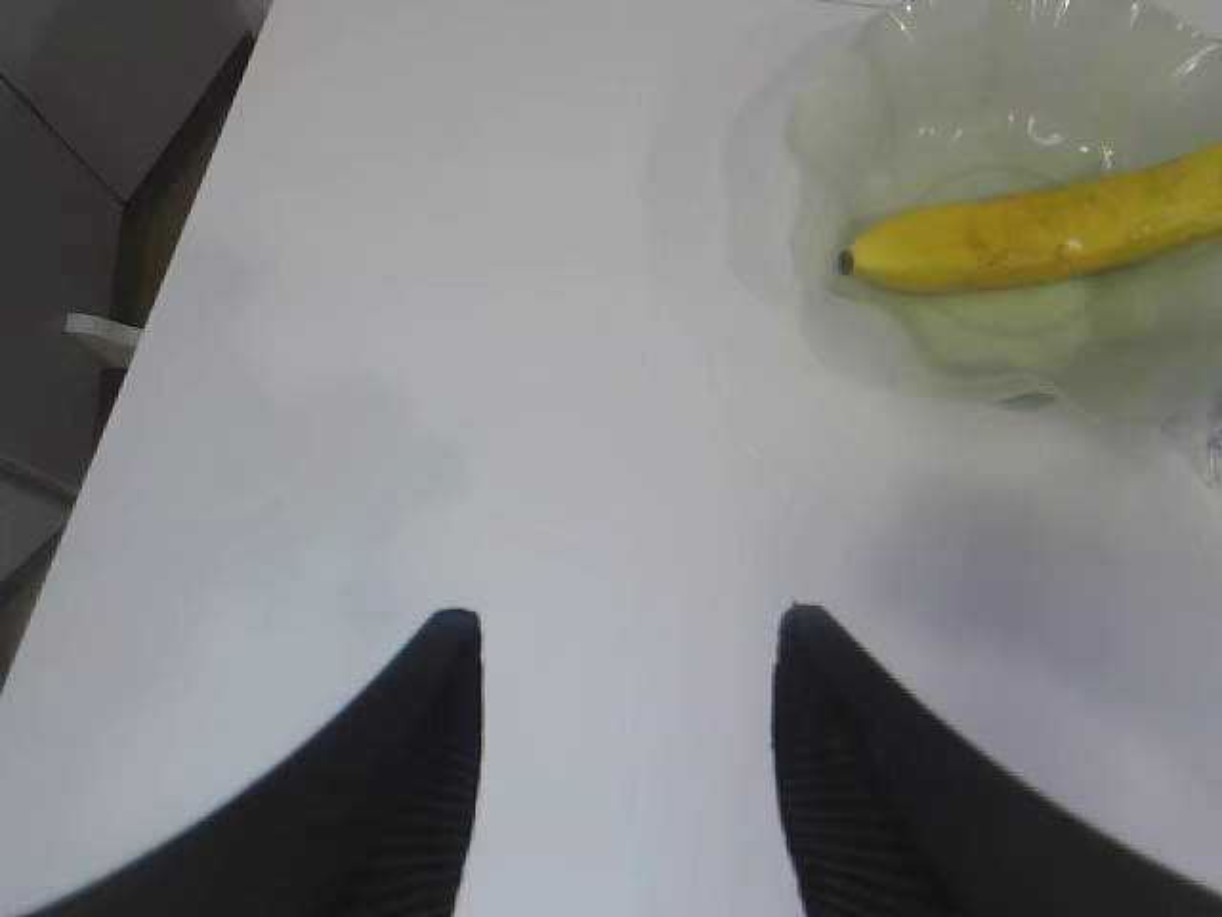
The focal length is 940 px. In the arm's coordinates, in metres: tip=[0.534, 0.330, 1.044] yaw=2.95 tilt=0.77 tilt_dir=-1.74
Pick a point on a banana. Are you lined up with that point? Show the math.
Banana: pixel (1041, 228)
Spot straight below the gripper: (633, 777)
Offset right in the picture ≈ 0.173 m
Offset up in the picture ≈ 0.219 m
Picture right, in the arm's axes = (cos(yaw), sin(yaw)) = (cos(2.95), sin(2.95)) = (-0.982, 0.190)
Picture up, in the arm's axes = (-sin(yaw), cos(yaw)) = (-0.190, -0.982)
Move = offset right × picture right + offset up × picture up = 0.173 × (-0.982, 0.190) + 0.219 × (-0.190, -0.982) = (-0.211, -0.182) m
New position = tip + move = (0.534, 0.330) + (-0.211, -0.182) = (0.323, 0.148) m
Length of the move = √((-0.211)² + (-0.182)²) = 0.279 m
Lined up (within 0.02 m)? 0.279 ≥ 0.02, so no
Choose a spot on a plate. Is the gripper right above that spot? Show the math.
Plate: pixel (917, 115)
Spot straight below the gripper: (633, 777)
Offset right in the picture ≈ 0.133 m
Offset up in the picture ≈ 0.294 m
Picture right, in the arm's axes = (cos(yaw), sin(yaw)) = (cos(2.95), sin(2.95)) = (-0.982, 0.190)
Picture up, in the arm's axes = (-sin(yaw), cos(yaw)) = (-0.190, -0.982)
Move = offset right × picture right + offset up × picture up = 0.133 × (-0.982, 0.190) + 0.294 × (-0.190, -0.982) = (-0.186, -0.263) m
New position = tip + move = (0.534, 0.330) + (-0.186, -0.263) = (0.348, 0.067) m
Length of the move = √((-0.186)² + (-0.263)²) = 0.322 m
Lined up (within 0.02 m)? 0.322 ≥ 0.02, so no
